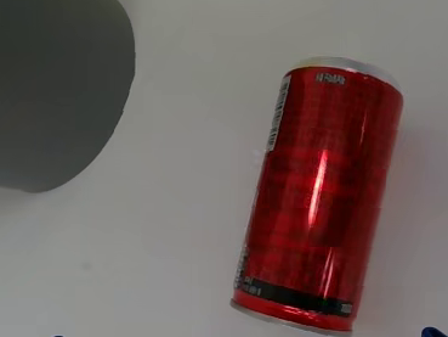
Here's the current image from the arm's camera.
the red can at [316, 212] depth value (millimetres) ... 176
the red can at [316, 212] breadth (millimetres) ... 48
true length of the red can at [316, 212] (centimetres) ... 10
